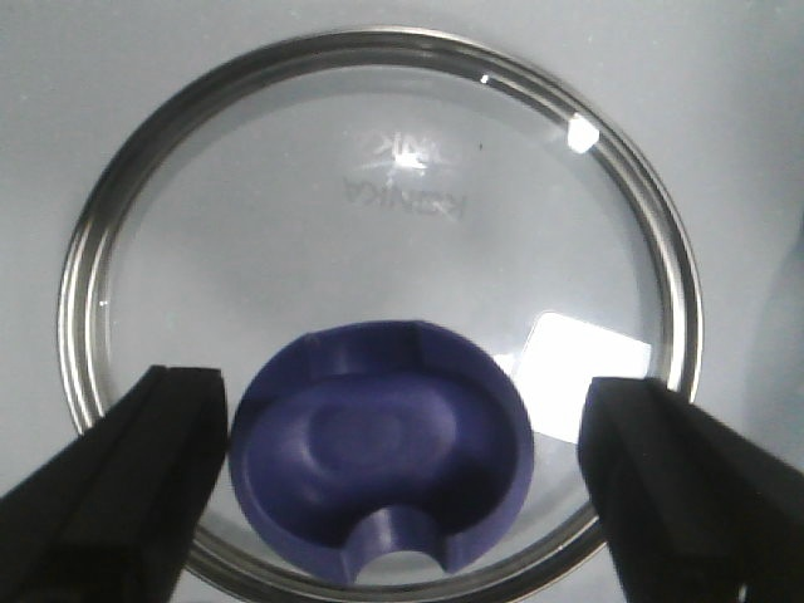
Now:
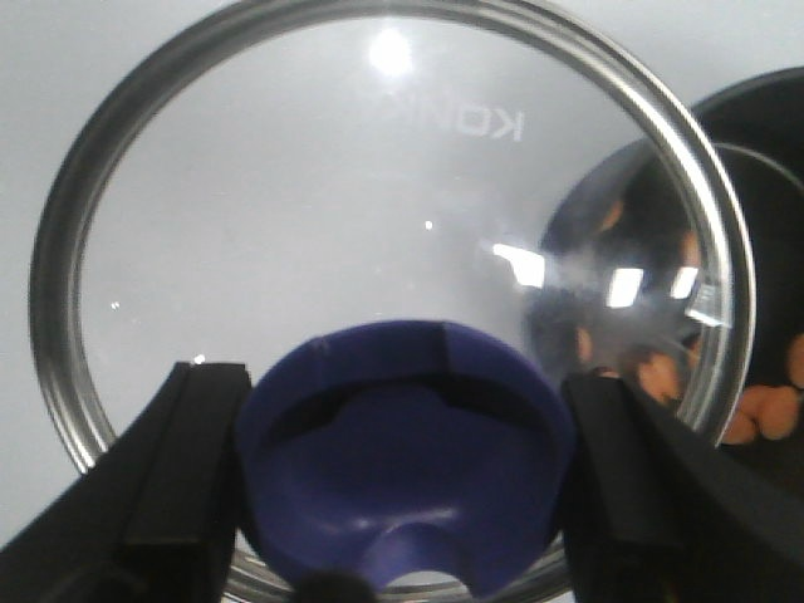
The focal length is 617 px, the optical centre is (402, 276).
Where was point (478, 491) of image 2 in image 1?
moved
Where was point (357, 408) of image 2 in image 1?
moved
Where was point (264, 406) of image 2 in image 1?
on the gripper
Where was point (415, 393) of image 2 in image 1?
moved
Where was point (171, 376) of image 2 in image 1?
on the gripper
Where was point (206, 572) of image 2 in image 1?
on the gripper
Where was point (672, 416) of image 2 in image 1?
on the gripper
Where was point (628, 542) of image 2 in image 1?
on the gripper
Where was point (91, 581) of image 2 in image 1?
on the gripper
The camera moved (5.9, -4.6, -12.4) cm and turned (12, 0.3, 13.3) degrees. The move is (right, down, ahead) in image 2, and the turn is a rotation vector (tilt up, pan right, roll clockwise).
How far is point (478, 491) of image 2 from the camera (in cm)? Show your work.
Same point in image 1: it moved, so can't triangulate
Estimated depth ~ 10.2 cm
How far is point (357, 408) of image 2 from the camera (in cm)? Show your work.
Same point in image 1: it moved, so can't triangulate
Estimated depth ~ 9.7 cm
